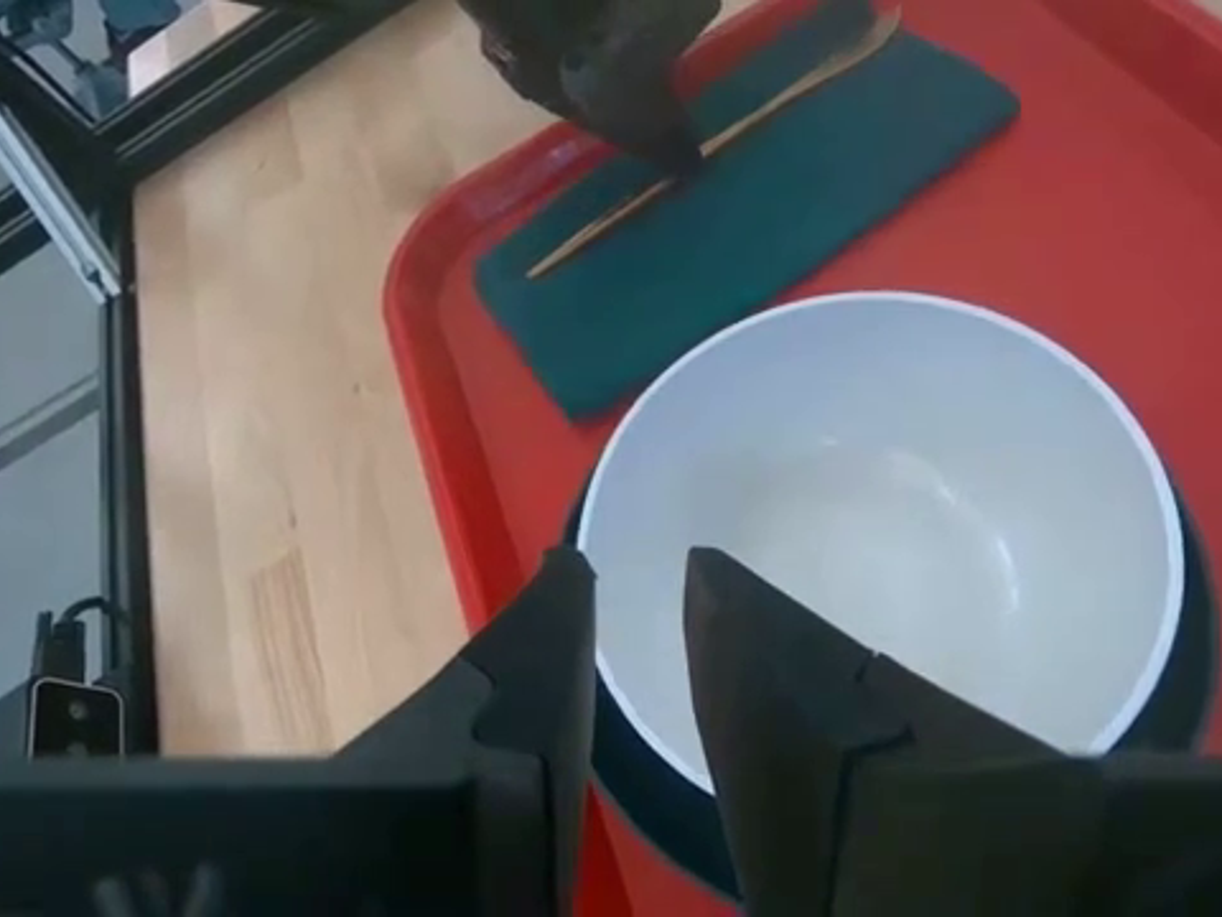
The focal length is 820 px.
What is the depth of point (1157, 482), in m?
0.19
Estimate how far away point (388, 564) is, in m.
0.37
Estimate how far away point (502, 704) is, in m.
0.07
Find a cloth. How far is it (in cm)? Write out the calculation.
Pixel: (823, 169)
Endpoints: (517, 347), (949, 54)
Size in pixels = √((949 - 517)² + (347 - 54)²) = 522 px
Physical size ≈ 23.6 cm
Depth = focal length · physical size / size in pixels = 820 · 23.6 / 522 = 37.1 cm
